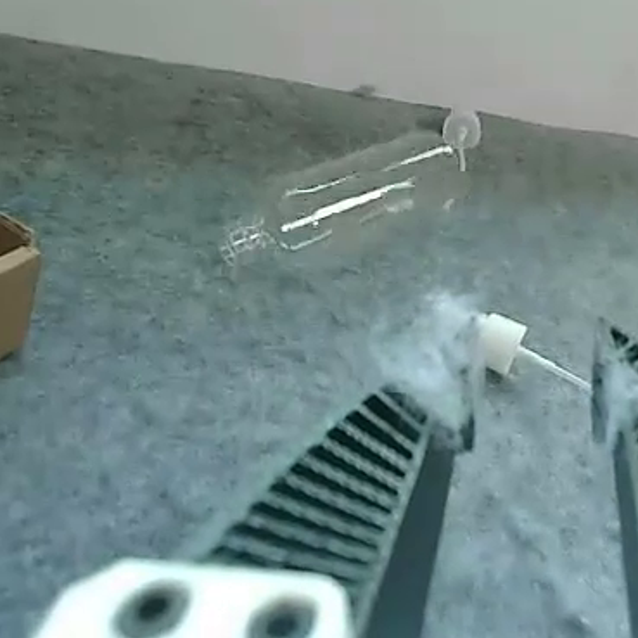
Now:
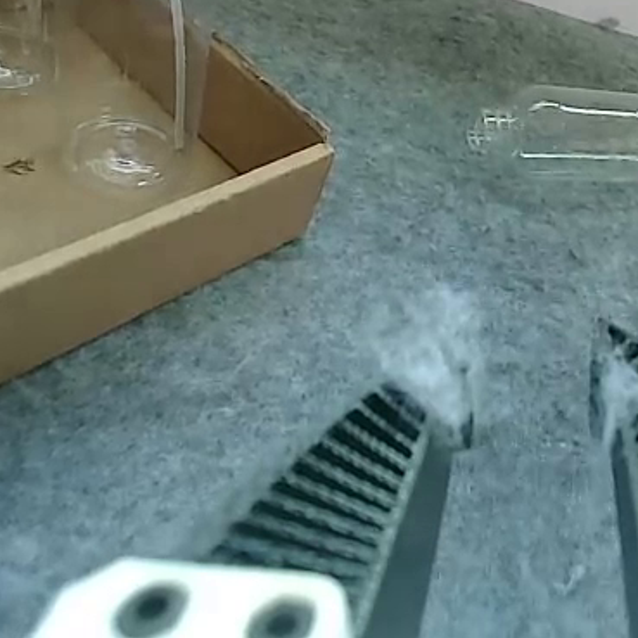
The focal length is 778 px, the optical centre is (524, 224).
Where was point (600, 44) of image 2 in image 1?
[357, 111]
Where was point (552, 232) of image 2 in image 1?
[313, 300]
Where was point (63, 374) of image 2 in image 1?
out of view
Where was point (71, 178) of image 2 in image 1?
out of view
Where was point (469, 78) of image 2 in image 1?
[215, 161]
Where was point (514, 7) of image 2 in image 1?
[262, 85]
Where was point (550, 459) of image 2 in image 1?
hidden
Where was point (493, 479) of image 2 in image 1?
hidden
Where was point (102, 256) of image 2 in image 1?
out of view
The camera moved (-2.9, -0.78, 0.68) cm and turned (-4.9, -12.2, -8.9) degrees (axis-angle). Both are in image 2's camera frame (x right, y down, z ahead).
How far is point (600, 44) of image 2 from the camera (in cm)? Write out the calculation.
Same point in image 1: (357, 111)
Lens distortion: small
With the camera's turn undone = (357, 111) rotated by (4.9, 12.2, 8.9) degrees = (548, 33)
Parallax in x = 548 − 600 = -52 px
Pixels from centre = 548 − 524 = 24 px
Depth = (focal length × move right − pixels from centre × move ahead) ÷ parallax = (778 × (-2.9) − 24 × 0.68) ÷ (-52) = (-2256.2 − 16.32) ÷ (-52) = -2272.52 ÷ (-52) = 43.7 cm
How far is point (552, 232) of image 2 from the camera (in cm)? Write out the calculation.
Same point in image 1: (313, 300)
Lens distortion: small
With the camera's turn undone = (313, 300) rotated by (4.9, 12.2, 8.9) degrees = (480, 212)
Parallax in x = 480 − 552 = -72 px
Pixels from centre = 480 − 524 = -44 px
Depth = (focal length × move right − pixels from centre × move ahead) ÷ parallax = (778 × (-2.9) − (-44) × 0.68) ÷ (-72) = (-2256.2 − (-29.92)) ÷ (-72) = -2226.28 ÷ (-72) = 30.9 cm
